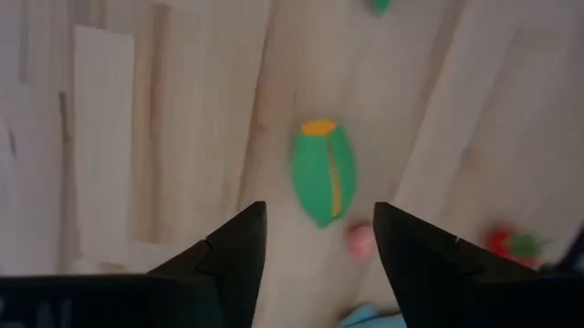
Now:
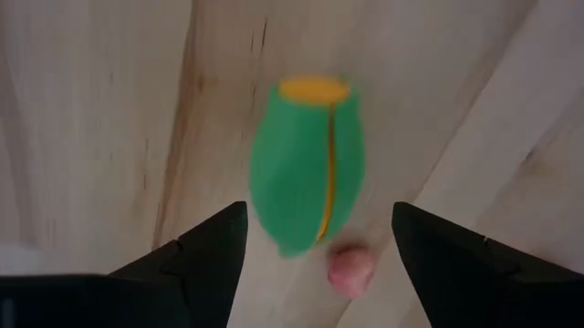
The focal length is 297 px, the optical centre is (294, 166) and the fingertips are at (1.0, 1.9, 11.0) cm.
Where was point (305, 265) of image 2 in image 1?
[332, 235]
